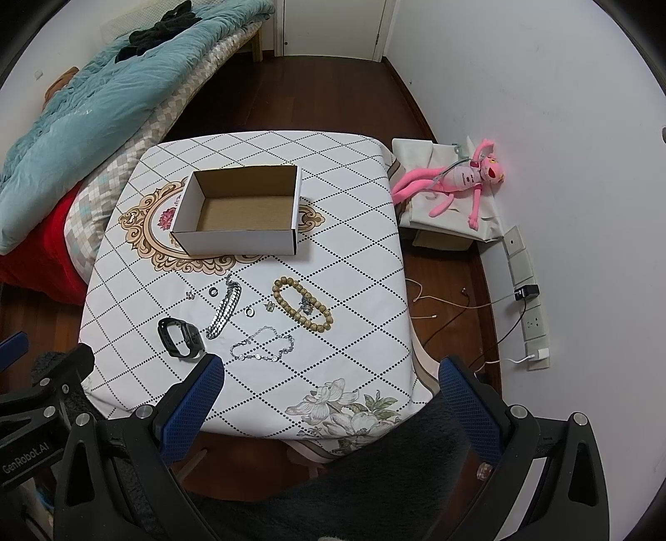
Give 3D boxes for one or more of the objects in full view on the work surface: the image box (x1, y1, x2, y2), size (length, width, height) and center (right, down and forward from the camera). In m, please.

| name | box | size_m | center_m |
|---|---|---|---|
| black smart watch | [158, 317, 204, 359] | [0.070, 0.055, 0.025] | [-0.210, 0.089, 0.295] |
| white cardboard box | [171, 165, 301, 258] | [0.183, 0.135, 0.066] | [-0.142, -0.092, 0.360] |

